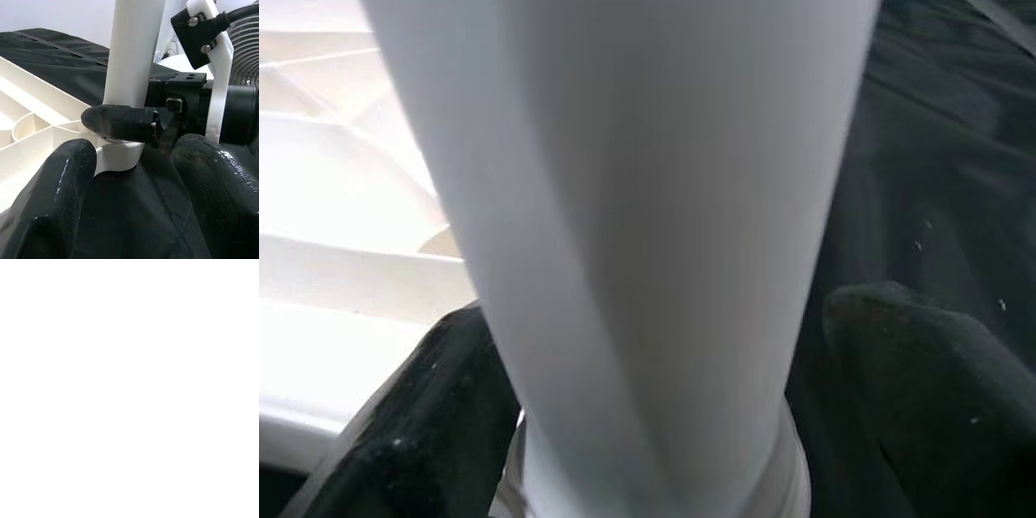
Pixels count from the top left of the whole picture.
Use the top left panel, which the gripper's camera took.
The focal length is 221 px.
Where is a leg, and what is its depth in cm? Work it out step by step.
Position in the image: (133, 55)
Endpoints: (110, 49), (154, 54)
Span in the image = √((154 − 110)² + (54 − 49)²) = 44 px
True span ≈ 3.2 cm
Depth = focal length × true span / span in the image = 221 × 3.2 / 44 = 16.1 cm
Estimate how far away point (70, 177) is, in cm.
6.7
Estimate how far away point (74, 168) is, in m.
0.071
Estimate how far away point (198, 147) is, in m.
0.077
